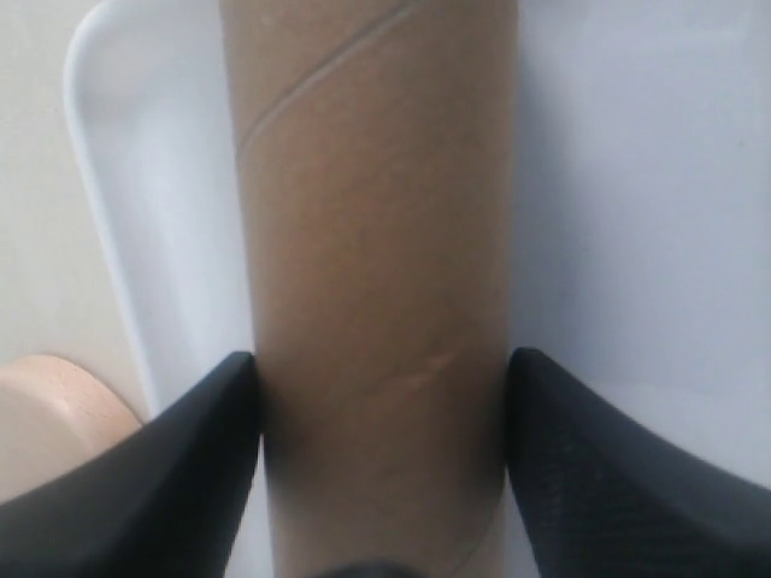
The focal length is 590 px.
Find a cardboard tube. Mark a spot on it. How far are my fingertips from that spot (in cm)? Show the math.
Where the fingertips would meet: pixel (391, 420), depth ≈ 12.0 cm
Cardboard tube: pixel (374, 105), depth ≈ 8.8 cm
Forward = object depth − fingertip depth = 8.8 − 12.0 = -3.2 cm
Right of the fingertips ≈ -0.3 cm
Down from the fingertips ≈ -5.5 cm
Distance = √(forward² + right² + down²) = √((-3.2)² + (-0.3)² + (-5.5)²) = 6.4 cm
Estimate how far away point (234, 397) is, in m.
0.11
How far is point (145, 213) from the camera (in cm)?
18.5
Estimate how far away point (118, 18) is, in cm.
16.3
